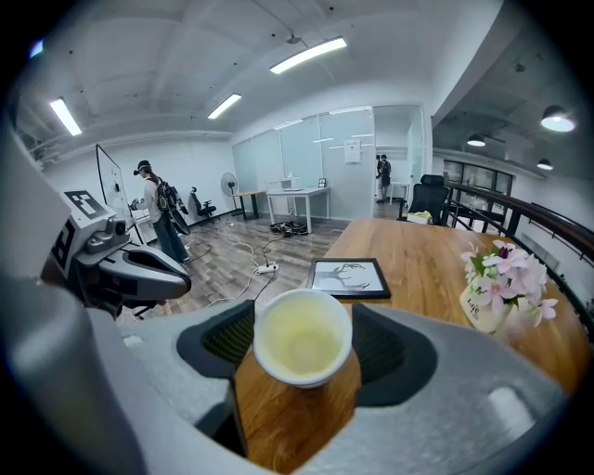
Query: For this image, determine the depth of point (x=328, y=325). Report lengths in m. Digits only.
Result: 0.09
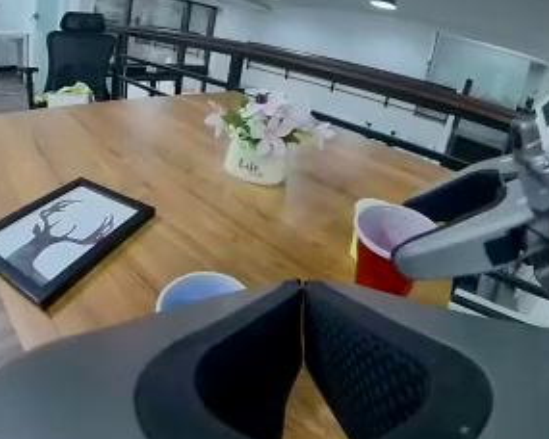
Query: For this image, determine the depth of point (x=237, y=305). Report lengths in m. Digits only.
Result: 0.10
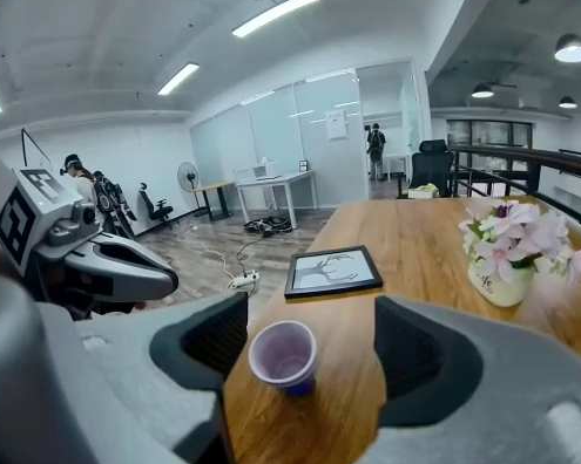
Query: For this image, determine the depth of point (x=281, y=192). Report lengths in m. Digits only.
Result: 3.60
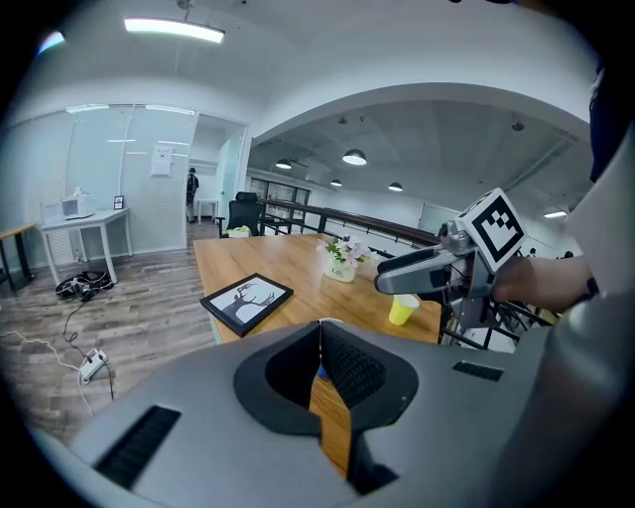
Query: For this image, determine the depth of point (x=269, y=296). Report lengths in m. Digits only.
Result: 0.40
